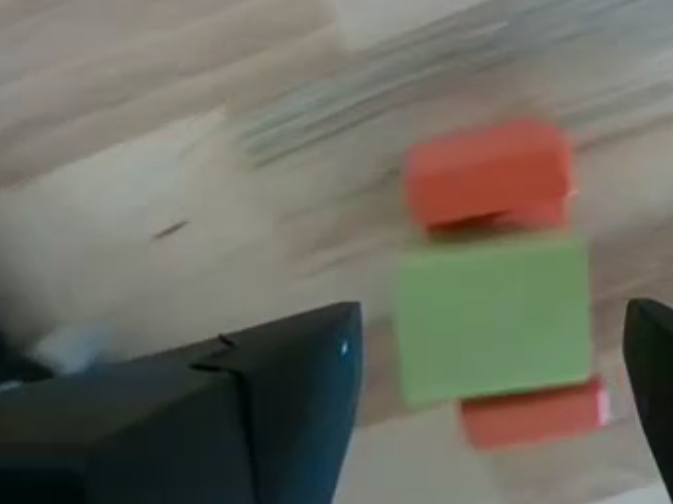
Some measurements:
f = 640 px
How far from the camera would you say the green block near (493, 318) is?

11.6 cm

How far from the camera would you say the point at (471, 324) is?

11.7 cm

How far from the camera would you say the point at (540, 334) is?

11.6 cm

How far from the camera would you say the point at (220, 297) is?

15.9 cm

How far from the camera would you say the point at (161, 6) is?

13.6 cm

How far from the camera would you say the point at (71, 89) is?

14.5 cm

